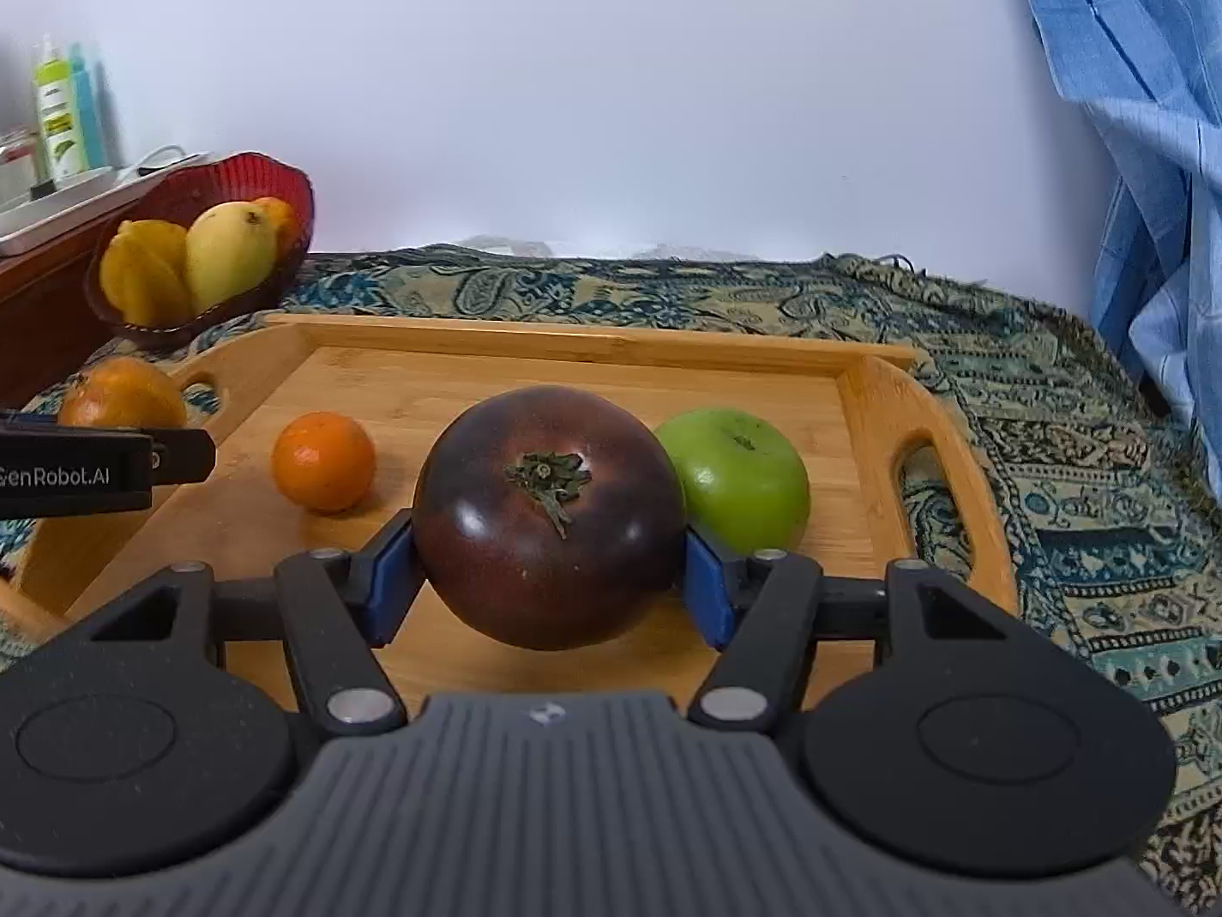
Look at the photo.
### Is the dark purple tomato's width bigger than 0.093 m? Answer in JSON.
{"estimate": false}

### Is the apple nearer to the camera than the patterned cloth at (1074, 519), or the other way round? Answer in JSON.
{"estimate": "apple"}

